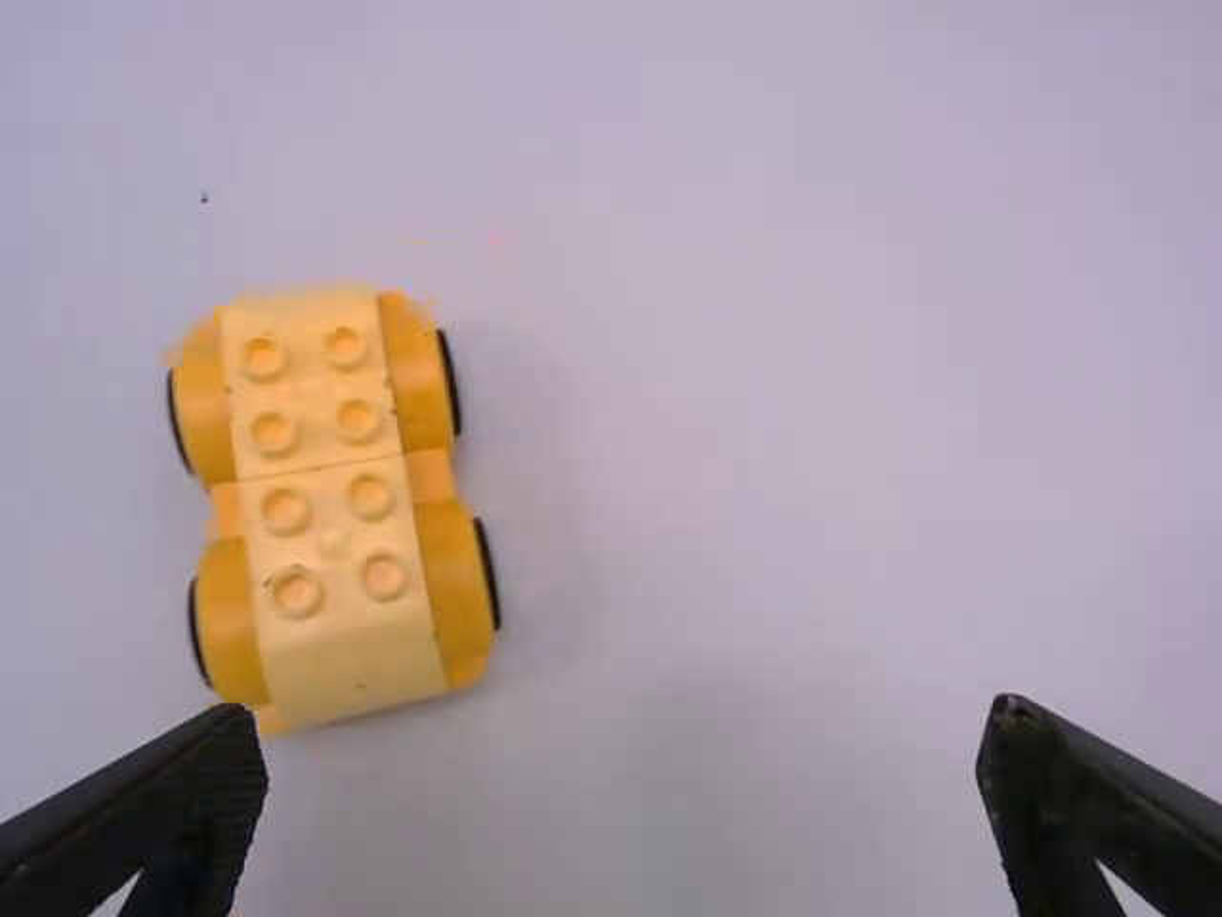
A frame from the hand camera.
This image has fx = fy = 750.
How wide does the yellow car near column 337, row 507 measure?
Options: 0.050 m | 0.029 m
0.050 m
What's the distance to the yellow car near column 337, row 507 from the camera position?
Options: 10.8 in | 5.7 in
5.7 in
